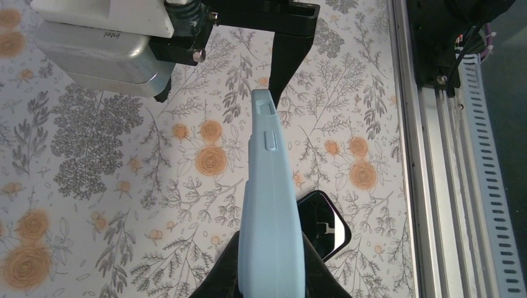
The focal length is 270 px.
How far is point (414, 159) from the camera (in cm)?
38.1
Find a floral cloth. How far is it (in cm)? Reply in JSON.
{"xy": [123, 175], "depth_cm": 31.9}
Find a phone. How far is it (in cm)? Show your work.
Position in the image: (326, 230)
Edges: (303, 196), (339, 249)
Span in the image = sqrt((339 - 303)^2 + (249 - 196)^2) = 64 px
Physical span ≈ 7.6 cm
Depth = focal length * physical span / span in the image = 270 * 7.6 / 64 = 32.1 cm
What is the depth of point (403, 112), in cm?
40.3
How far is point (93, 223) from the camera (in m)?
0.299
